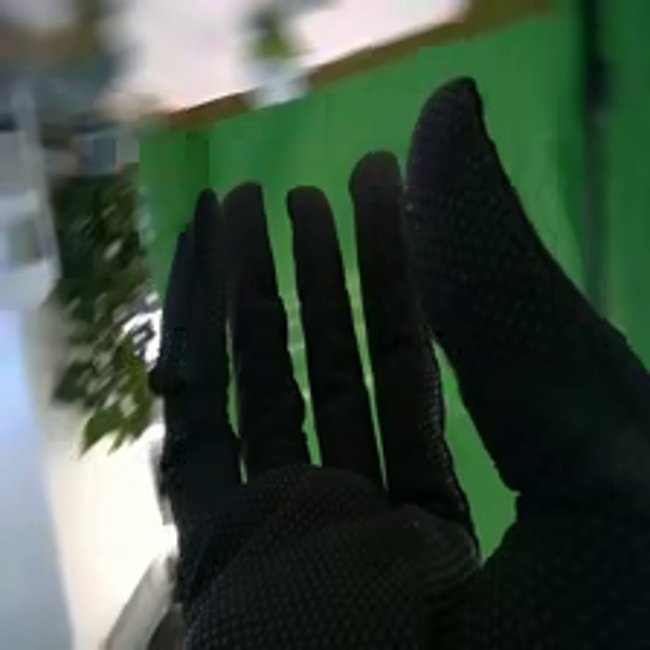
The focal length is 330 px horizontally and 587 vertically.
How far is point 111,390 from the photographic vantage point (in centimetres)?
247.4

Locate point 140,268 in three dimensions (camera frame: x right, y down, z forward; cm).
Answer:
(-140.3, -22.8, 244.2)

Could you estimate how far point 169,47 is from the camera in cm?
25.1

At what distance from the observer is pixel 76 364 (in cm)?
240.6

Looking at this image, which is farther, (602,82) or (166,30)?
(602,82)

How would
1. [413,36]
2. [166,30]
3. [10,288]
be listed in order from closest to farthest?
1. [166,30]
2. [413,36]
3. [10,288]

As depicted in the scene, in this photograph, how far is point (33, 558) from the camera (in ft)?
7.339

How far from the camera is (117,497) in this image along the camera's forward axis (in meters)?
2.728

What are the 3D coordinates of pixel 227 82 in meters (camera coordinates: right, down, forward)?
(-0.099, -0.133, 0.322)

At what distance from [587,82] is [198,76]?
44.7cm

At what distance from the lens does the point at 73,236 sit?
7.634 ft

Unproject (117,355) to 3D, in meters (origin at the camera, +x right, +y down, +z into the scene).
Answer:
(-1.601, 0.141, 2.476)

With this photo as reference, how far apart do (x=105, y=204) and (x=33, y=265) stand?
19.32 inches

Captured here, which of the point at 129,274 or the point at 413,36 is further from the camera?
the point at 129,274

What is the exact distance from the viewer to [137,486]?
291.2cm

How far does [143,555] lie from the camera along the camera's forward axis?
294.6cm

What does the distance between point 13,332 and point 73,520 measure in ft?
2.782

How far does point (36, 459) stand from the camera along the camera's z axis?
2.205 metres

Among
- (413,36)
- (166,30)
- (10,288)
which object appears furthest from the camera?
(10,288)

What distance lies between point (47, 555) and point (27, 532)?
0.505 feet

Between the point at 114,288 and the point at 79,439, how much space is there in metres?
0.702

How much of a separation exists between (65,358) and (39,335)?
0.186 meters

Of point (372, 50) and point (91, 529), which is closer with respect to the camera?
point (372, 50)
